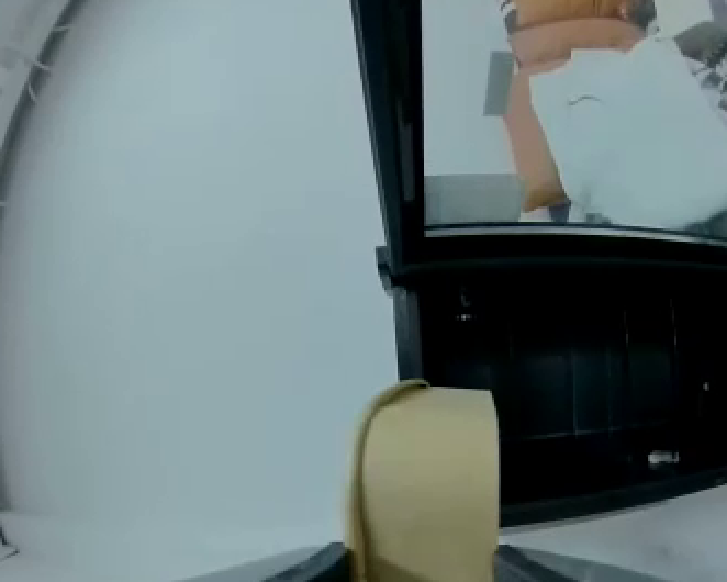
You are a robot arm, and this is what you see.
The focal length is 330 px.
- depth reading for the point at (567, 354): 62.1 centimeters
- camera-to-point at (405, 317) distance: 42.6 centimeters
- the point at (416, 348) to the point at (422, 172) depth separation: 10.2 centimeters
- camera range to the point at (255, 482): 72.9 centimeters
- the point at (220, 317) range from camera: 83.8 centimeters
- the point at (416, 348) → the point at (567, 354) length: 42.6 centimeters
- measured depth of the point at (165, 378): 82.6 centimeters
